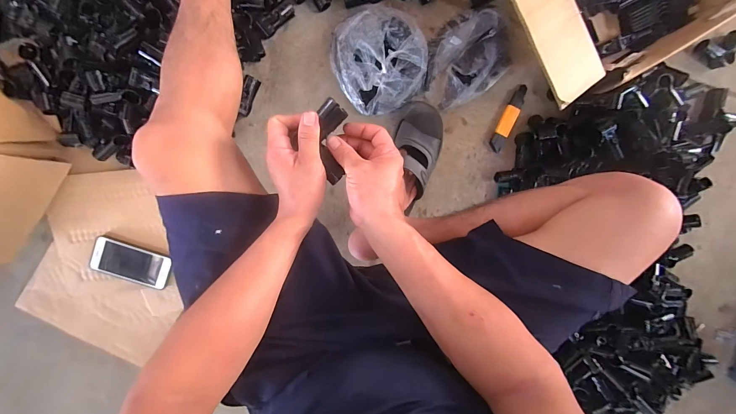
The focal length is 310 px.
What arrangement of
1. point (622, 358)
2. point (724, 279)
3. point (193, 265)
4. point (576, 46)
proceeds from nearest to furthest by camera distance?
1. point (193, 265)
2. point (576, 46)
3. point (622, 358)
4. point (724, 279)

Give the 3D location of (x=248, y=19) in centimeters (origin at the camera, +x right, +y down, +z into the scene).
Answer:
(-23.7, -37.2, 62.3)

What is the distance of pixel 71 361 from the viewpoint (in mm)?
724

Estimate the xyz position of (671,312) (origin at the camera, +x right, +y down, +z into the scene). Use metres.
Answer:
(0.763, 0.266, 0.788)

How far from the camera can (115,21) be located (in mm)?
579

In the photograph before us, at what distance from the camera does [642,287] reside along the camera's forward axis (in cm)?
75.8

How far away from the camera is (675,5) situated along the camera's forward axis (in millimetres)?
682

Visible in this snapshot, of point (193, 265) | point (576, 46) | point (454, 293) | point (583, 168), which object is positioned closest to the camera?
point (454, 293)

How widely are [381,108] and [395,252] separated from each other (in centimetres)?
38.5

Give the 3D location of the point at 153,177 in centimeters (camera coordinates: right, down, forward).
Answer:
(-26.4, -3.6, 38.6)

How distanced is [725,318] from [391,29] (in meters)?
1.15

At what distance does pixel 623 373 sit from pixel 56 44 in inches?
52.49

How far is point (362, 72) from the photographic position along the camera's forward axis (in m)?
0.64

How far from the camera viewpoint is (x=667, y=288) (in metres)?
0.78

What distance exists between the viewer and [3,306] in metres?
0.70

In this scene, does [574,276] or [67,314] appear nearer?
[574,276]

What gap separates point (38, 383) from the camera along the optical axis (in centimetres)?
72.4

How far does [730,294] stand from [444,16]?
1060mm

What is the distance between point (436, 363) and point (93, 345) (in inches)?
30.84

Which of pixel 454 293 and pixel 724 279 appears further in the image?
pixel 724 279

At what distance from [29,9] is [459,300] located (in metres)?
0.85

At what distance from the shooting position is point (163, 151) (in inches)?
15.25

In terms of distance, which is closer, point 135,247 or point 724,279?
point 135,247
